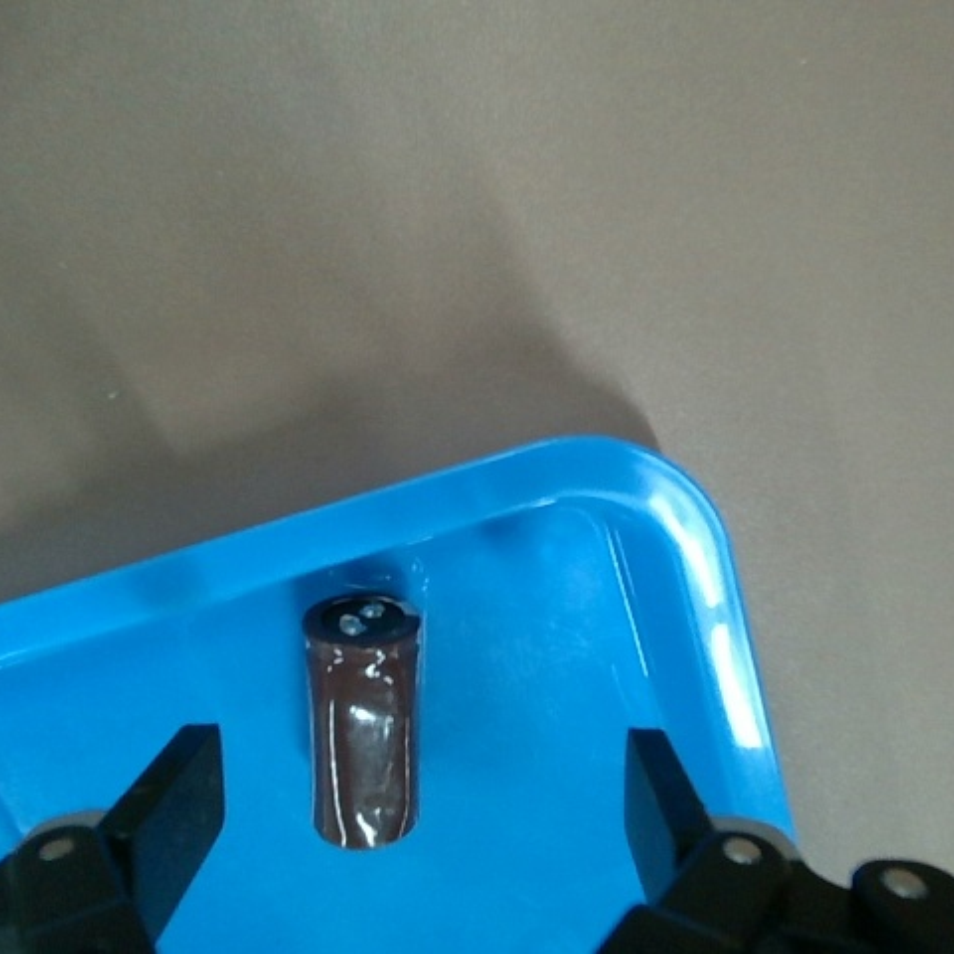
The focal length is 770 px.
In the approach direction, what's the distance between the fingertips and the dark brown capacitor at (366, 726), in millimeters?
25 mm from the fingertips.

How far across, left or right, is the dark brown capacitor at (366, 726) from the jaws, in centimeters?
Looks like 1.5 cm to the left.

